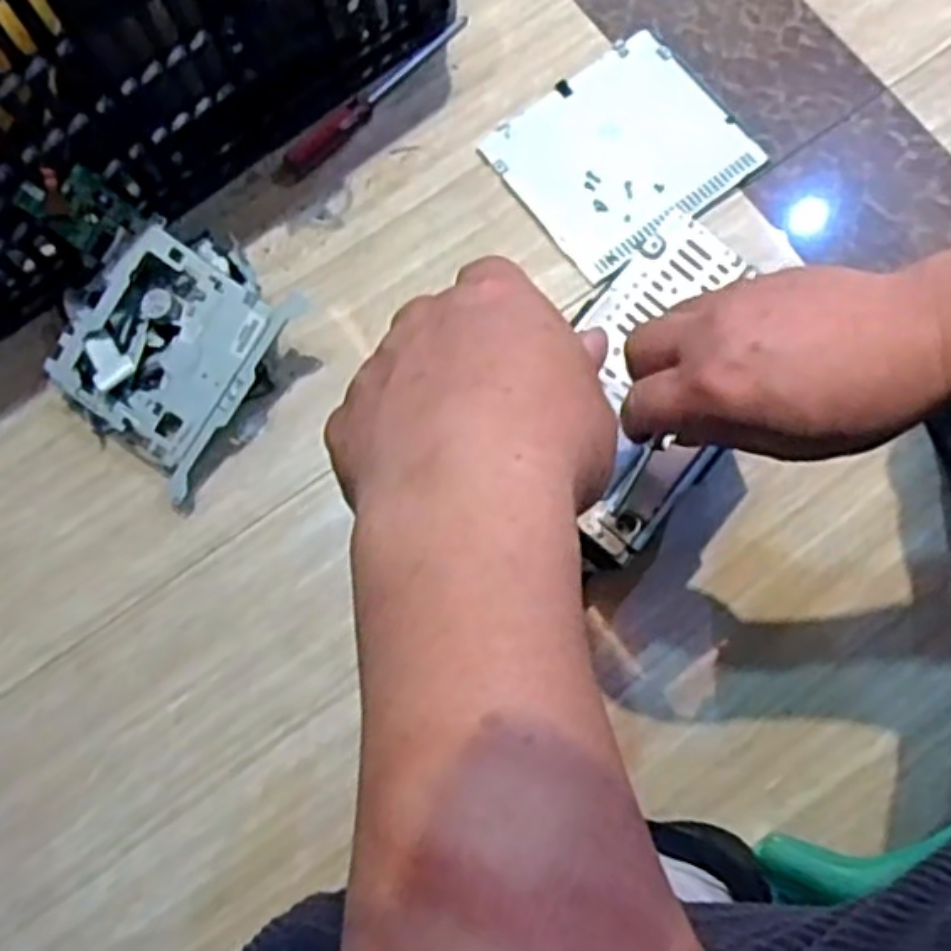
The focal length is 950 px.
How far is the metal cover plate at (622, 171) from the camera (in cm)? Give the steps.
Edges: (537, 221), (703, 88)
True size across the line of sight ≈ 17.0 cm
Size in pixels = √((703 - 537)² + (221 - 88)²) = 213 px
Depth = focal length · true size / size in pixels = 950 · 17.0 / 213 = 75.8 cm
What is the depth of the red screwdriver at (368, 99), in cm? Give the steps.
Edges: (276, 180), (466, 17)
True size across the line of sight ≈ 20.4 cm
Size in pixels = √((466 - 276)² + (180 - 17)²) = 250 px
Depth = focal length · true size / size in pixels = 950 · 20.4 / 250 = 77.5 cm
